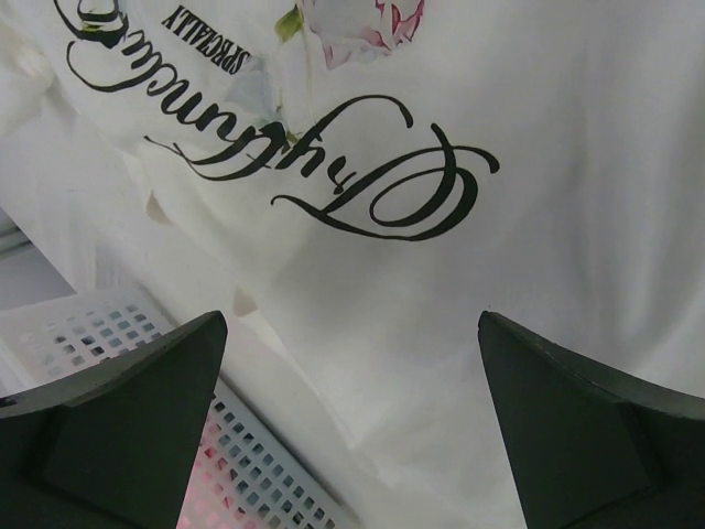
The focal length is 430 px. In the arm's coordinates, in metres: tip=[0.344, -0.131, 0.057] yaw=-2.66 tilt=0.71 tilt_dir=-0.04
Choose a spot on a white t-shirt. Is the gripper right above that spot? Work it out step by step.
White t-shirt: at (402, 170)
Spot straight below the gripper: (403, 277)
Offset right in the picture ≈ -0.001 m
Offset up in the picture ≈ 0.045 m
Picture right, in the arm's axes = (cos(yaw), sin(yaw)) = (cos(-2.66), sin(-2.66)) = (-0.886, -0.463)
Picture up, in the arm's axes = (-sin(yaw), cos(yaw)) = (0.463, -0.886)
Move = offset right × picture right + offset up × picture up = -0.001 × (-0.886, -0.463) + 0.045 × (0.463, -0.886) = (0.022, -0.039) m
New position = tip + move = (0.344, -0.131) + (0.022, -0.039) = (0.366, -0.170) m
Distance to move = √(0.022² + (-0.039)²) = 0.045 m
Lined up (within 0.02 m)? 0.045 ≥ 0.02, so no
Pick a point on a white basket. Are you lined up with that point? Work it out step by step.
White basket: at (248, 484)
Spot straight below the gripper: (403, 277)
Offset right in the picture ≈ -0.089 m
Offset up in the picture ≈ -0.181 m
Picture right, in the arm's axes = (cos(yaw), sin(yaw)) = (cos(-2.66), sin(-2.66)) = (-0.886, -0.463)
Picture up, in the arm's axes = (-sin(yaw), cos(yaw)) = (0.463, -0.886)
Move = offset right × picture right + offset up × picture up = -0.089 × (-0.886, -0.463) + (-0.181) × (0.463, -0.886) = (-0.005, 0.202) m
New position = tip + move = (0.344, -0.131) + (-0.005, 0.202) = (0.339, 0.071) m
Distance to move = √((-0.005)² + 0.202²) = 0.202 m
Lined up (within 0.02 m)? 0.202 ≥ 0.02, so no
